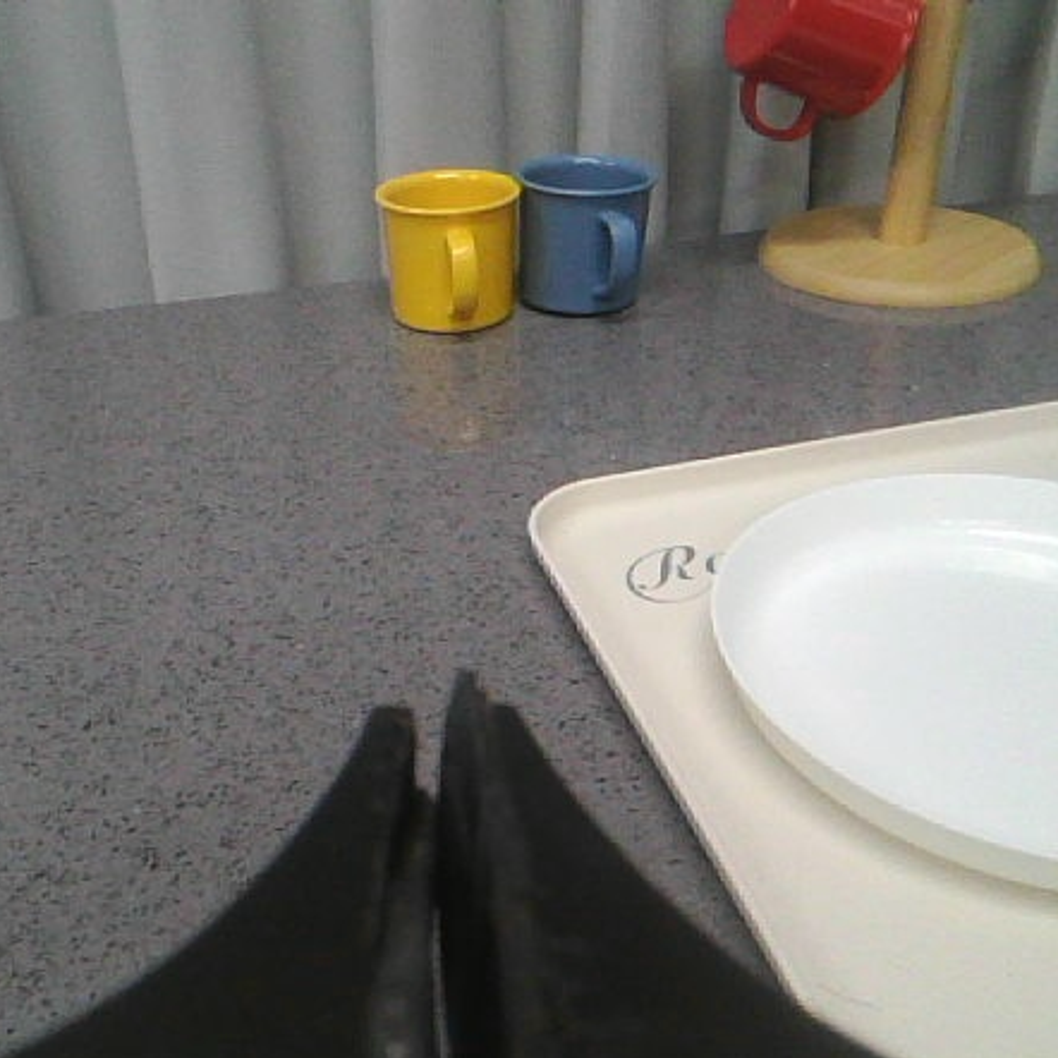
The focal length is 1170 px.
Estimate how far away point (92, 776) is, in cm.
33.7
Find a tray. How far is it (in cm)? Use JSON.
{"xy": [1056, 1006], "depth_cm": 25.9}
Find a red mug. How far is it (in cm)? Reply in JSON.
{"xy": [822, 49], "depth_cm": 57.2}
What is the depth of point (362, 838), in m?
0.091
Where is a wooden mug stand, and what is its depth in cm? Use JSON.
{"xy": [908, 252], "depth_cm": 65.8}
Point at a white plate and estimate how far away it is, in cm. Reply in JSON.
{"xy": [970, 652], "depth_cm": 36.4}
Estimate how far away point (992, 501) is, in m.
0.412
